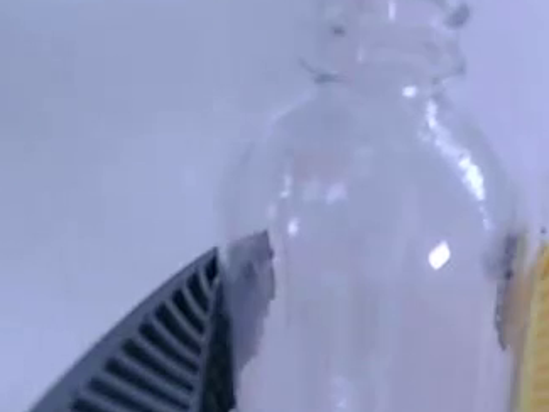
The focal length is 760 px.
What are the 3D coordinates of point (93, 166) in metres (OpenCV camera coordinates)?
(-0.058, -0.013, 0.255)

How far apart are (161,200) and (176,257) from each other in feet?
0.06

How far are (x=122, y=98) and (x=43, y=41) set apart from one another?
0.03m

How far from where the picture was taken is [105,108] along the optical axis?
0.25 metres

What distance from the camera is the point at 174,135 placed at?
0.814 ft

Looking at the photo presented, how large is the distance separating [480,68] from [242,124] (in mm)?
76

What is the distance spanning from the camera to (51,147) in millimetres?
257

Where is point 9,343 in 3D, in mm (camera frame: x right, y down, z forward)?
(-87, 45, 268)

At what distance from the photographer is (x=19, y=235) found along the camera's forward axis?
0.863 ft

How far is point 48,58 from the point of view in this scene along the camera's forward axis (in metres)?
0.25

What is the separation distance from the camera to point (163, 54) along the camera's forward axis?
24.6 cm

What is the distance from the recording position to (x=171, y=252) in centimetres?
25.2

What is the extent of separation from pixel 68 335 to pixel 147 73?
0.295ft

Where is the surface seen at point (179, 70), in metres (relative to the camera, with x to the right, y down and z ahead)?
(-0.030, -0.044, 0.246)

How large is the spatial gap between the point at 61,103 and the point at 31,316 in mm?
71

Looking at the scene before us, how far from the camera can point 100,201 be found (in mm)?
256

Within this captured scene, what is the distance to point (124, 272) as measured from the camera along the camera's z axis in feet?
0.84

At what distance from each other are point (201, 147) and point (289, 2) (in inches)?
2.12
